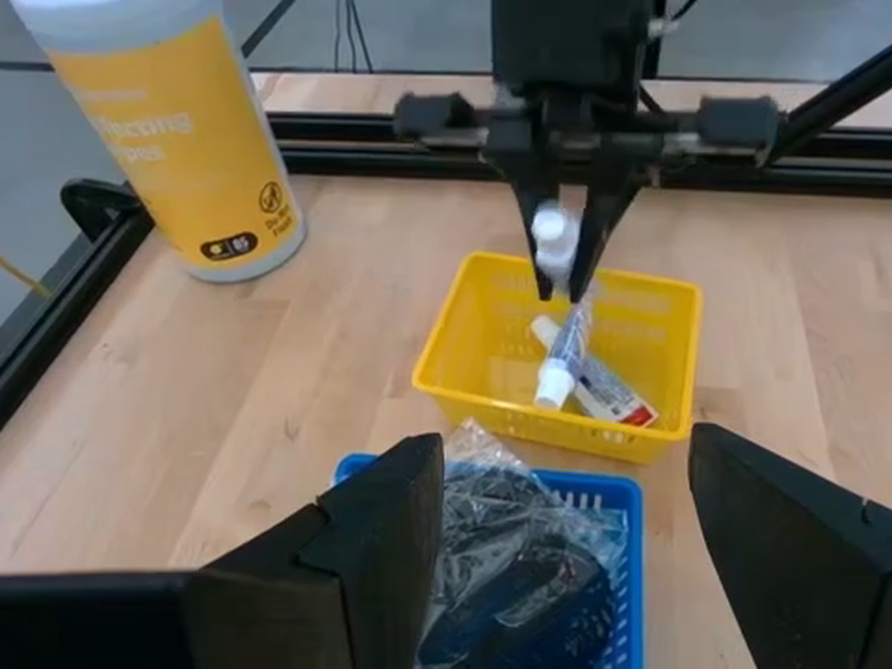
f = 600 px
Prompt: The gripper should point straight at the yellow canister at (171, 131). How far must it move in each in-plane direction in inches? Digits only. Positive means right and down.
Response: -8.7, -2.0

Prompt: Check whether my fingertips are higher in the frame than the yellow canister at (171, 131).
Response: no

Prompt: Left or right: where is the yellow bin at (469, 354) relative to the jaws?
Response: left

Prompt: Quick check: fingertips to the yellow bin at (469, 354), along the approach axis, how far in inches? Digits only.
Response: 10.7

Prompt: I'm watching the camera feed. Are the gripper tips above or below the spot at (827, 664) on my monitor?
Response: above

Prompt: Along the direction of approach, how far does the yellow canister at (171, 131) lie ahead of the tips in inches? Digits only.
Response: 11.7

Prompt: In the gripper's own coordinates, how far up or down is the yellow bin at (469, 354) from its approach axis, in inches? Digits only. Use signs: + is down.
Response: 3.4

